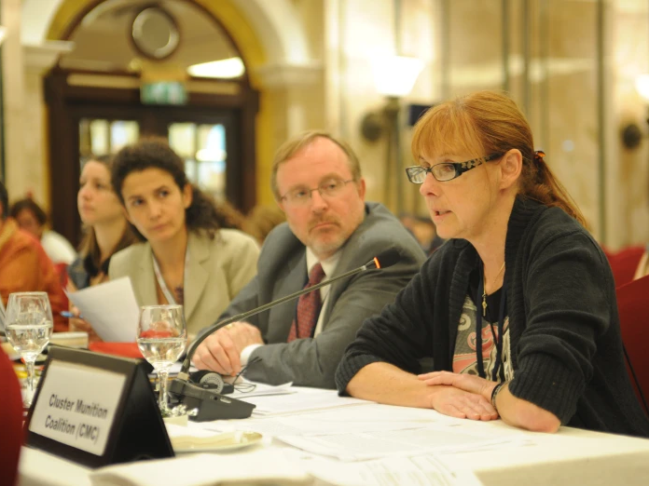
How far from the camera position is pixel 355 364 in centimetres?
411

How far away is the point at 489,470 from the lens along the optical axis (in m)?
2.60

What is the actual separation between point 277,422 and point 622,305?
132cm

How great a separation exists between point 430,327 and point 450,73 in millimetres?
13358

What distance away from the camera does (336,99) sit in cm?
1666

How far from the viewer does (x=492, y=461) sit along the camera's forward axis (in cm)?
268

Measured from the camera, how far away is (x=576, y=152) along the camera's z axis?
683 inches

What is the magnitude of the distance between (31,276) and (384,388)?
4.21 m

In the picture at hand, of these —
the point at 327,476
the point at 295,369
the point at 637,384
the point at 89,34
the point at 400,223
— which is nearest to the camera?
the point at 327,476

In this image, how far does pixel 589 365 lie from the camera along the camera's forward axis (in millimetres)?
3277

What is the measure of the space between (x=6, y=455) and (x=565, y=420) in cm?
141

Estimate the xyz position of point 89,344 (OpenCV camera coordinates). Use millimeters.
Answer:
(-705, 304, 5364)

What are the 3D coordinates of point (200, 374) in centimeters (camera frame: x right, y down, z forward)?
(-30, 31, 424)

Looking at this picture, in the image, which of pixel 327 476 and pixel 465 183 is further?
pixel 465 183

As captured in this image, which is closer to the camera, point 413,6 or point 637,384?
point 637,384

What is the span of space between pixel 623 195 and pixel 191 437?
50.5 ft

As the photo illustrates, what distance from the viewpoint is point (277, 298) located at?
18.6ft

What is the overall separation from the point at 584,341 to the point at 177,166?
378cm

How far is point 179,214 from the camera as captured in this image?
268 inches

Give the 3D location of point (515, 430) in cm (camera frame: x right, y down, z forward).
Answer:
(34, 33, 317)

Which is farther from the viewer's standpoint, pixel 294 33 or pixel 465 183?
pixel 294 33

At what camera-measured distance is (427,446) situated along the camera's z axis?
9.28 ft

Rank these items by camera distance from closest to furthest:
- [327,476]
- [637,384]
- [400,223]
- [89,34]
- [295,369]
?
1. [327,476]
2. [637,384]
3. [295,369]
4. [400,223]
5. [89,34]
